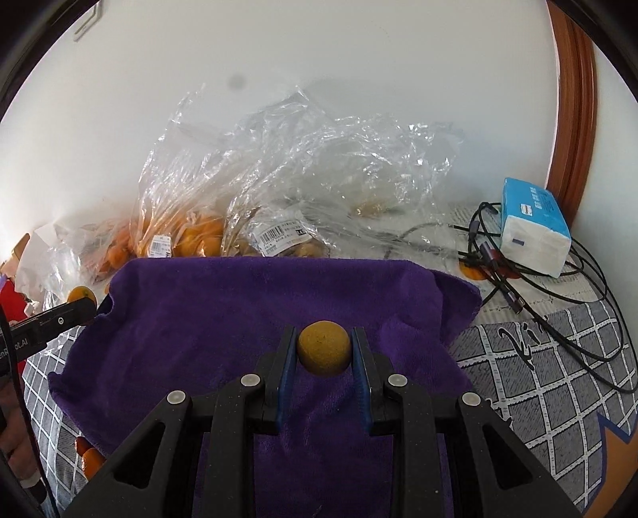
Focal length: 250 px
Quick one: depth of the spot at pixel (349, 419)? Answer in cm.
Approximately 13.5 cm.
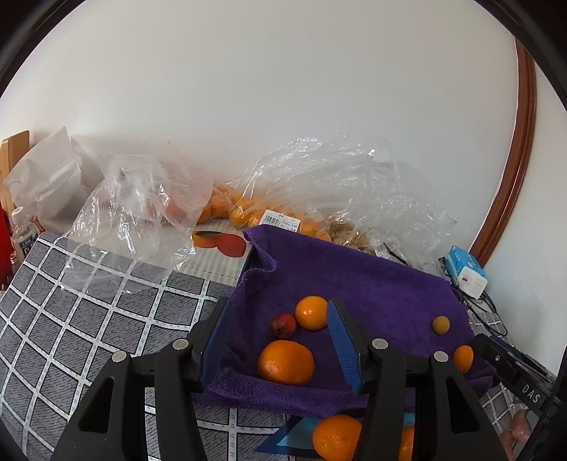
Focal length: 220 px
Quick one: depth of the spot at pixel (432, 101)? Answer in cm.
Approximately 30.1 cm.
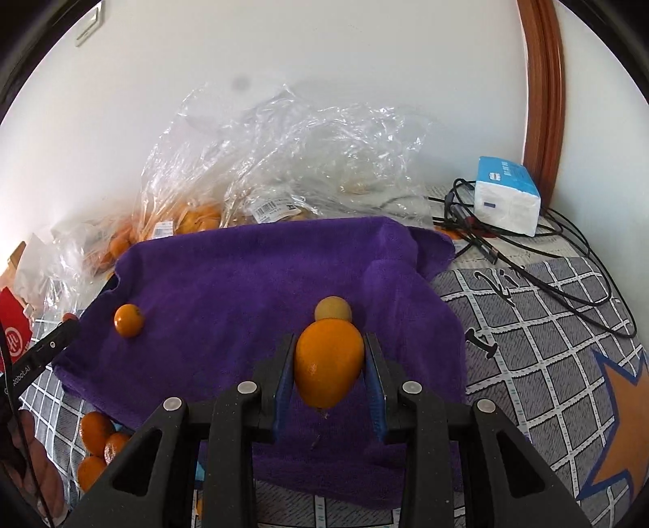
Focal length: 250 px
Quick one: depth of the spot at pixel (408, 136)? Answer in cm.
Approximately 26.2 cm.
